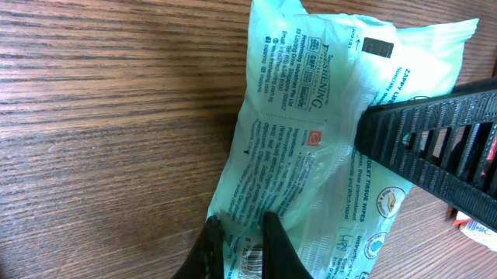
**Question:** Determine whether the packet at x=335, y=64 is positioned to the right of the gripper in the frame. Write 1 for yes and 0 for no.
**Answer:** 1

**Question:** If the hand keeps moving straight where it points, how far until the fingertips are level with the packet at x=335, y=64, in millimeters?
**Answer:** 12 mm along the approach axis.

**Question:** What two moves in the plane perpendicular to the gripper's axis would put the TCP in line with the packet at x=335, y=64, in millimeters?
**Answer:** Go 29 mm to the right and 58 mm up.

